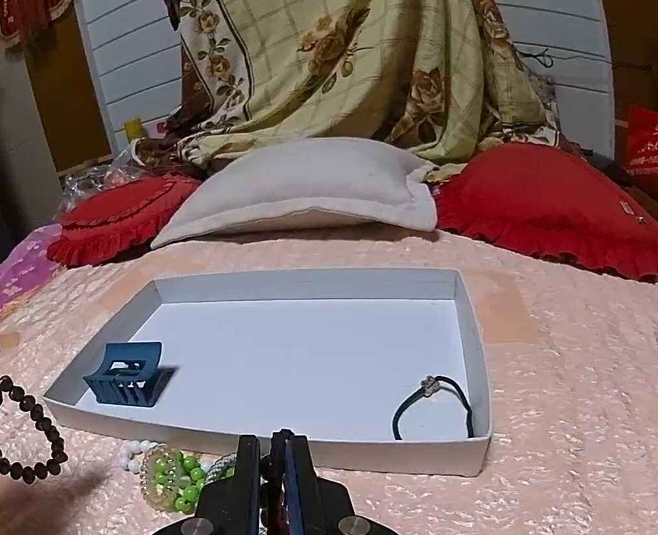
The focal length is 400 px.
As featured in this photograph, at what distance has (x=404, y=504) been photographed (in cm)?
19.5

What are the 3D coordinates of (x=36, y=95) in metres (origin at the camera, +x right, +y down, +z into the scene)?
(-1.138, -0.790, 1.241)

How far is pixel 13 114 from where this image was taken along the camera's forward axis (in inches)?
52.28

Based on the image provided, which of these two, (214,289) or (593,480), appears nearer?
(593,480)

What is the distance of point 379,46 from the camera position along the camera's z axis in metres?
0.889

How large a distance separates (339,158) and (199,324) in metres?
0.315

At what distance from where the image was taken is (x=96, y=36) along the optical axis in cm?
115.4

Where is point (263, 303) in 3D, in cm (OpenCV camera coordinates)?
(-6.7, 3.7, 41.1)

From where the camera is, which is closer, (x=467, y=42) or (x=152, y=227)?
(x=152, y=227)

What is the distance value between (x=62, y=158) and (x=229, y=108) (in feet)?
2.707

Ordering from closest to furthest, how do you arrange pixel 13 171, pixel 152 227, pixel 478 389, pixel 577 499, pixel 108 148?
pixel 577 499 < pixel 478 389 < pixel 152 227 < pixel 108 148 < pixel 13 171

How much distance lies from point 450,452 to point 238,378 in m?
0.180

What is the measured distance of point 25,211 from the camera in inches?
60.73

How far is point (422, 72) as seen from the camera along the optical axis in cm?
94.0

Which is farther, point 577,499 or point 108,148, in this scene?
point 108,148

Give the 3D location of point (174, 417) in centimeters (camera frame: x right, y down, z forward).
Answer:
(-11.6, 11.1, 27.2)

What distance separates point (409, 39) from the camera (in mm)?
908

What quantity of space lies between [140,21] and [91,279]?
1.097 metres

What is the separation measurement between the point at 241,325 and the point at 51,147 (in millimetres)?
1543

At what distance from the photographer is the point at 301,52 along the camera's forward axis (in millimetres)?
994

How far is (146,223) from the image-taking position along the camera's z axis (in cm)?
61.5

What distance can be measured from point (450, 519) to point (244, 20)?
1.228m

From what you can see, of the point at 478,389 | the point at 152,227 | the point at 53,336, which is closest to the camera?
the point at 478,389
